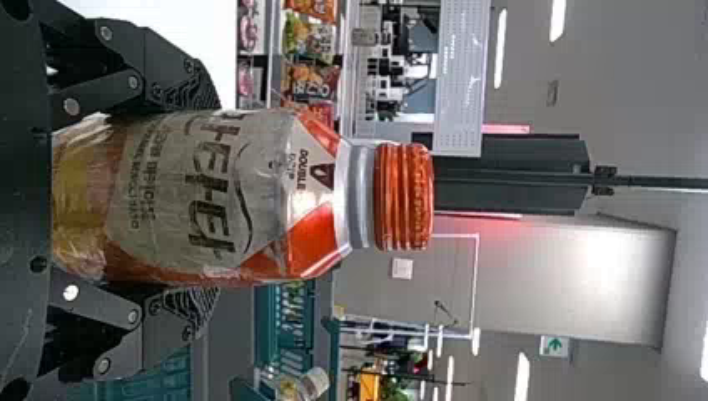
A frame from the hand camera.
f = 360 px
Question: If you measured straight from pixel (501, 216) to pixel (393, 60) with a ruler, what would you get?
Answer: 7.55 m

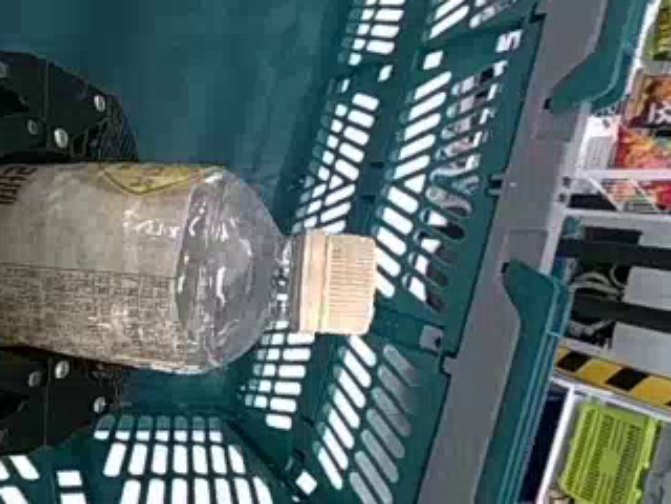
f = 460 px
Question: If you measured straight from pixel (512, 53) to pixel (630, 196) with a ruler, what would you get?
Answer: 1.03 m

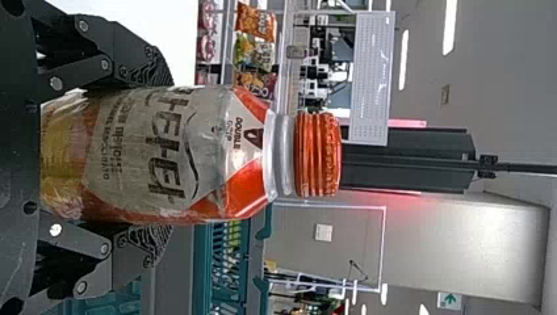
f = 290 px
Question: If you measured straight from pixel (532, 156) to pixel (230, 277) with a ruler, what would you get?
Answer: 2.68 m

